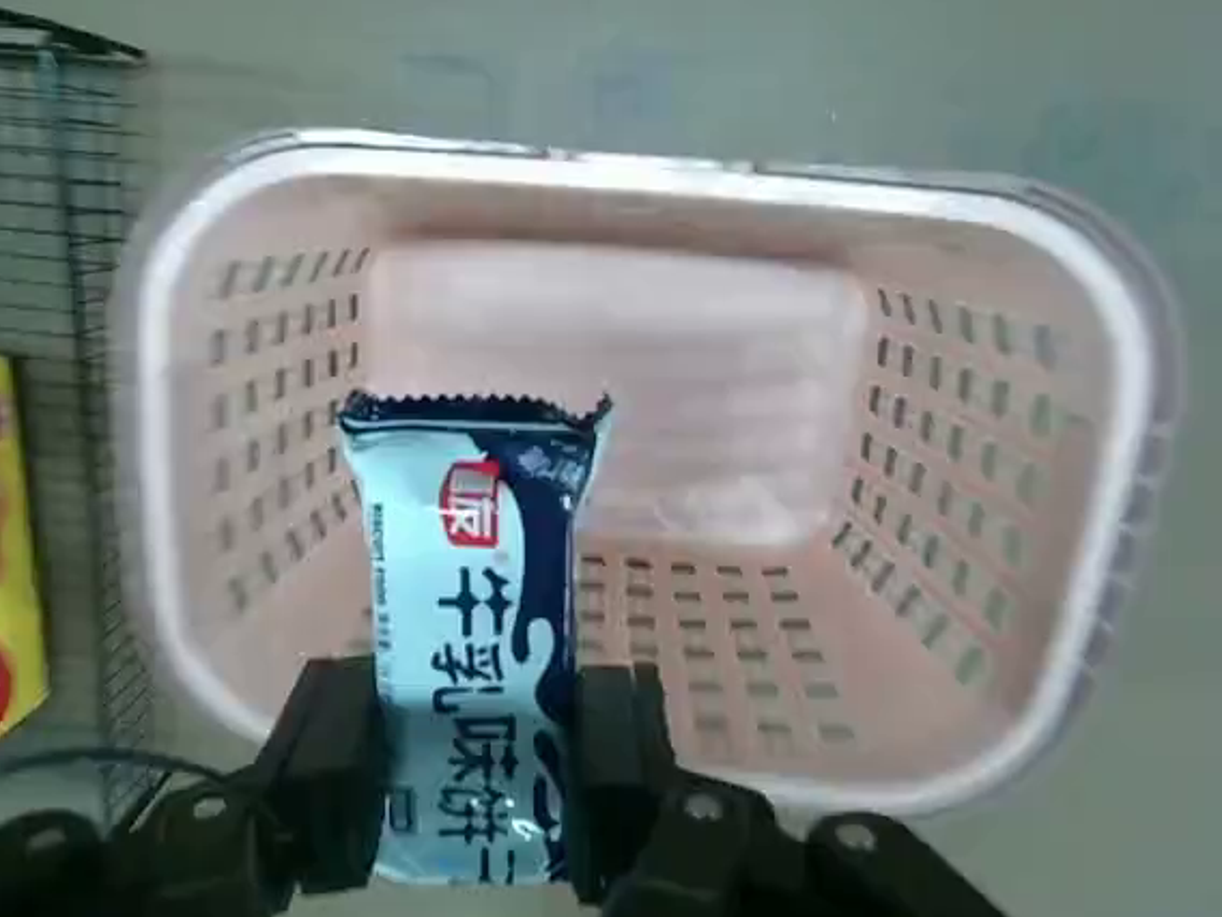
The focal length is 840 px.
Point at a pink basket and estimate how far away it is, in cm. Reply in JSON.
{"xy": [1050, 496], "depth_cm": 25.2}
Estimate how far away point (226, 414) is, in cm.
27.9
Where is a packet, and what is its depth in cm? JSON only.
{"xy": [474, 646], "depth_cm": 12.3}
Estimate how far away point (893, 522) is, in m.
0.353
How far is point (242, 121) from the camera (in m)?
0.388
